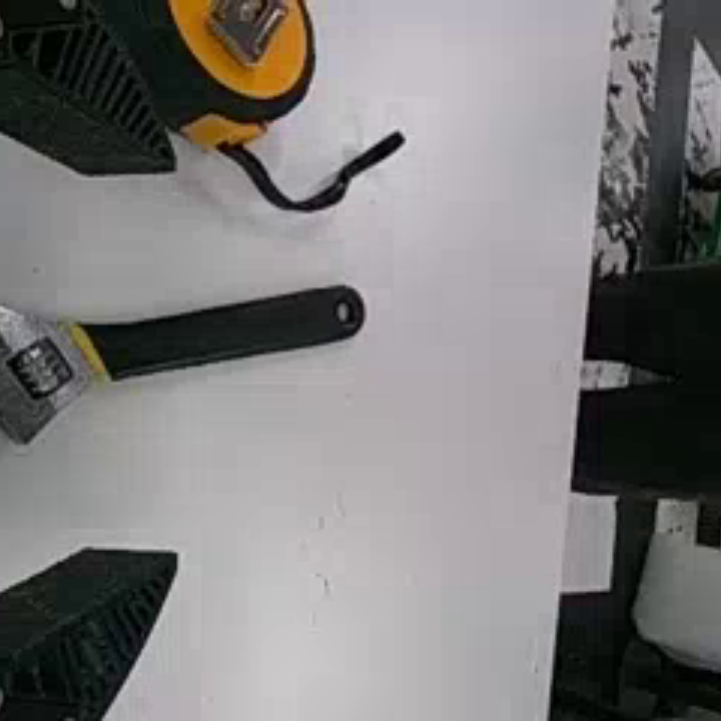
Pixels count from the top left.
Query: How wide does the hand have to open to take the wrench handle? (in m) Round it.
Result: 0.02 meters
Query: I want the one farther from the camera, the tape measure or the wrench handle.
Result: the wrench handle
